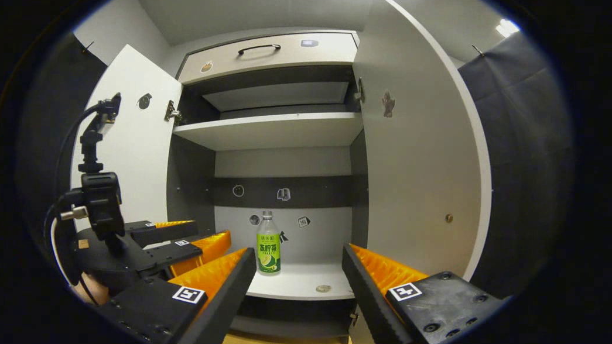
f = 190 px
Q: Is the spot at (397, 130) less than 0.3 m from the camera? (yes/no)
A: yes
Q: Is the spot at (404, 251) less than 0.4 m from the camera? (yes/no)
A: yes
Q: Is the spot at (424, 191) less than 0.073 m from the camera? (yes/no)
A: no
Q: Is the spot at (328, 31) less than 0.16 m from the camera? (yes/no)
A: no
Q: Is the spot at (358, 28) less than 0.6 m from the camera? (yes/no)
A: no
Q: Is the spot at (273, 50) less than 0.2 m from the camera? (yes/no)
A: no
